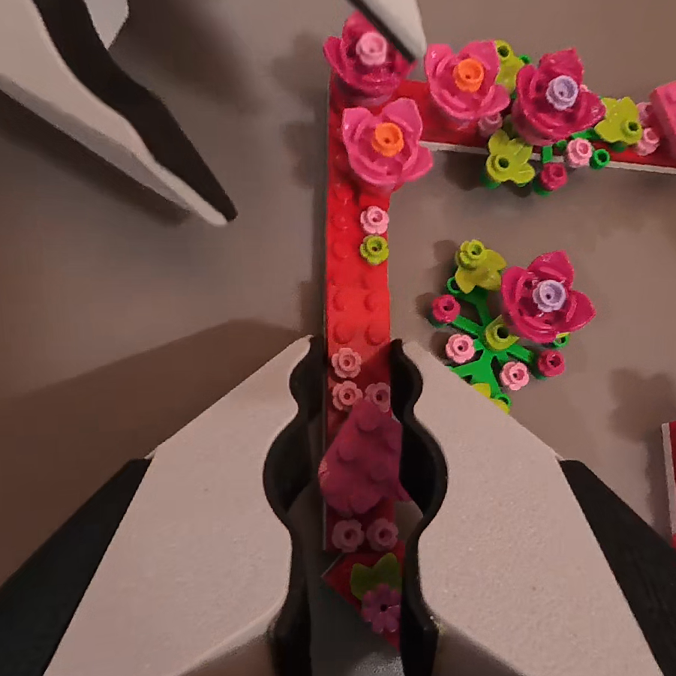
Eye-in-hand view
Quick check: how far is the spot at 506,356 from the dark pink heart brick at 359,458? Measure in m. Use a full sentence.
In the real scene, the spot at 506,356 and the dark pink heart brick at 359,458 are separated by 0.05 m, point to point.
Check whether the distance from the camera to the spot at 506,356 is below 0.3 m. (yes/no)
Yes
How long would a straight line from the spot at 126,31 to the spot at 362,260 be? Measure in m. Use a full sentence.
The spot at 126,31 and the spot at 362,260 sit about 0.09 m from each other.
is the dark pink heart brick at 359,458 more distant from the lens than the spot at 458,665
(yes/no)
Yes
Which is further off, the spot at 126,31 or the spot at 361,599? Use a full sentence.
Of the pair the spot at 126,31 and the spot at 361,599, the one farther out is the spot at 126,31.
